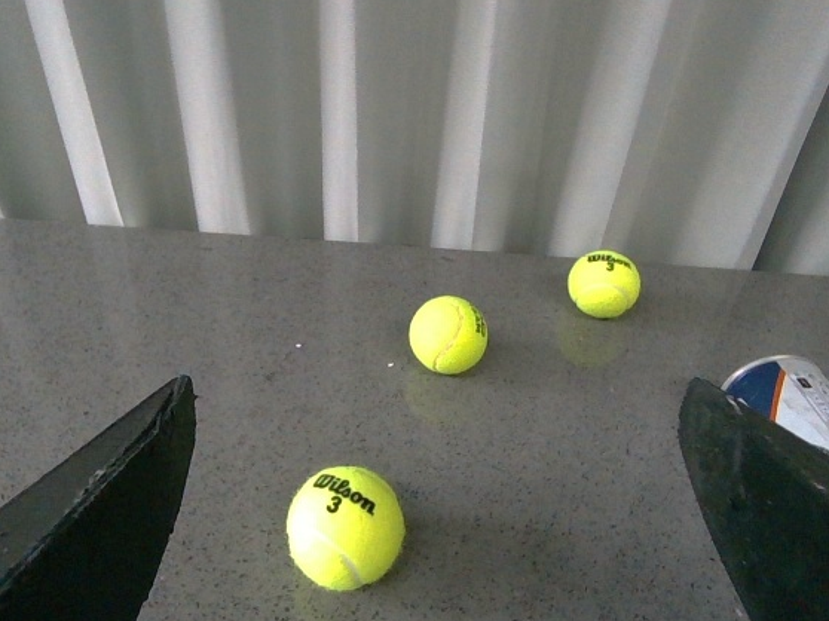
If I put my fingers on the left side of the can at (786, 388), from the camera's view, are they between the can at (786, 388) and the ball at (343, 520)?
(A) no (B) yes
B
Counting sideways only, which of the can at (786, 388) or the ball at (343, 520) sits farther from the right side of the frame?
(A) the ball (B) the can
A
